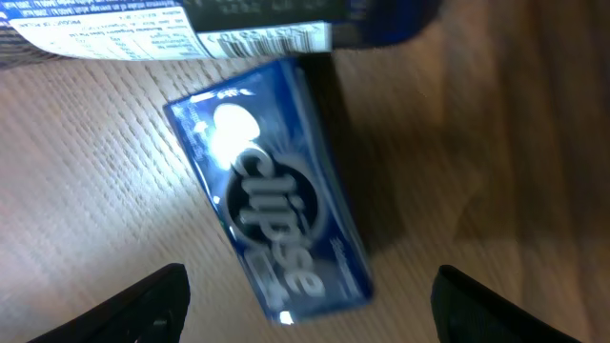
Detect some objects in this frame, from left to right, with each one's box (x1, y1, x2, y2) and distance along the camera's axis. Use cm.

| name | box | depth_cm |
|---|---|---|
| dark blue bottle | [0, 0, 440, 69] | 7.2 |
| blue mint tin | [165, 58, 373, 324] | 8.2 |

